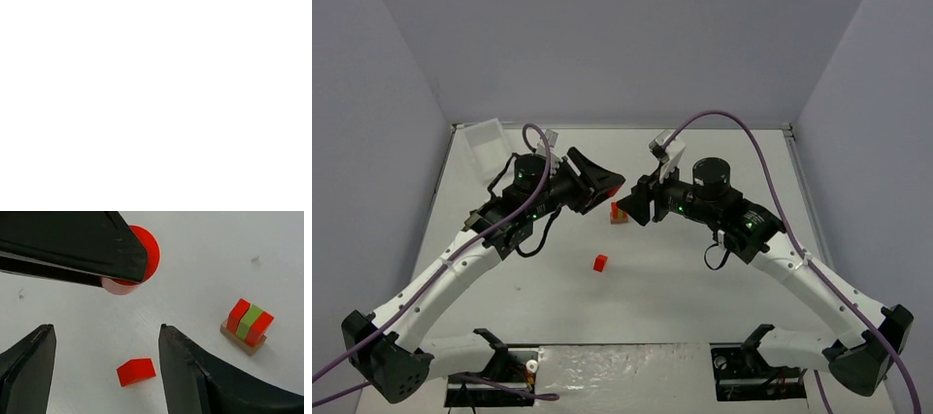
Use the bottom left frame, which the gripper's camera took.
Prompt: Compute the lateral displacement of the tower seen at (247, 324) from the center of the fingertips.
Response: 154 millimeters right

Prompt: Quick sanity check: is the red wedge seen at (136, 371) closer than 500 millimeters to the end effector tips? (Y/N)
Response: Y

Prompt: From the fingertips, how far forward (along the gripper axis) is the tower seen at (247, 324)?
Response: approx. 128 millimeters

